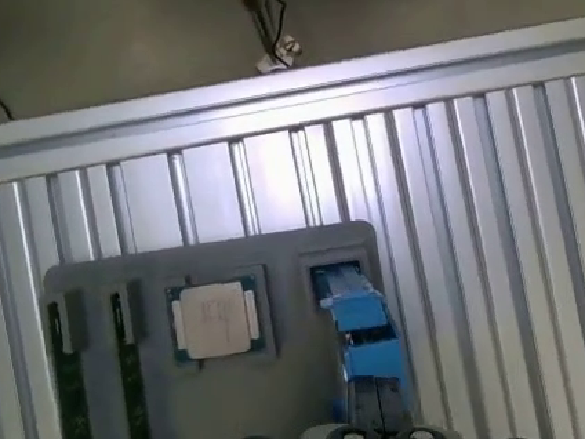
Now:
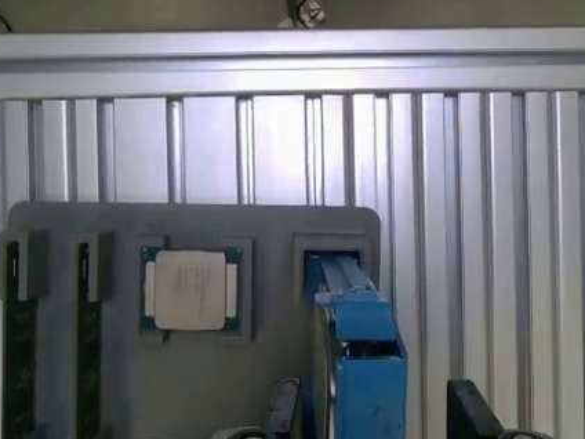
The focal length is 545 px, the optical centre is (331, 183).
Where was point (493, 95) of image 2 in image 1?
[456, 101]
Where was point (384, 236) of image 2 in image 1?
[380, 243]
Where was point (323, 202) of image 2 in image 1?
[321, 222]
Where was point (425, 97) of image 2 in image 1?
[396, 113]
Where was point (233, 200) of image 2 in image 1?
[241, 234]
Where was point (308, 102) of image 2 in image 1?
[293, 135]
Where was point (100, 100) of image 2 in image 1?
[108, 164]
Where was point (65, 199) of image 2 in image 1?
[91, 258]
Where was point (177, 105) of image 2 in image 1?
[177, 157]
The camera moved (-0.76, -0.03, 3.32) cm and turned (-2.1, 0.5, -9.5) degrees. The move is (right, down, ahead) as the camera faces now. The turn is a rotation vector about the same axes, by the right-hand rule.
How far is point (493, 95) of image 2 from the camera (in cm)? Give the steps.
Match in image 1: (456, 101)
Lens distortion: small
Corrected for the turn = (456, 101) rotated by (2.1, -0.5, 9.5) degrees = (465, 102)
Shift in x = 465 - 493 = -28 px
Pixels from centre = 465 - 331 = 134 px
Depth = (focal length * move right - pixels from centre * move ahead) / shift = (545 * (-0.76) - 134 * 3.32) / (-28) = (-414.2 - 444.88) / (-28) = -859.08 / (-28) = 30.7 cm
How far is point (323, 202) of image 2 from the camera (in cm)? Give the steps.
Match in image 1: (321, 222)
Lens distortion: small
Corrected for the turn = (321, 222) rotated by (2.1, -0.5, 9.5) degrees = (312, 199)
Shift in x = 312 - 323 = -11 px
Pixels from centre = 312 - 331 = -19 px
Depth = (focal length * move right - pixels from centre * move ahead) / shift = (545 * (-0.76) - (-19) * 3.32) / (-11) = (-414.2 - (-63.08)) / (-11) = -351.12 / (-11) = 31.9 cm
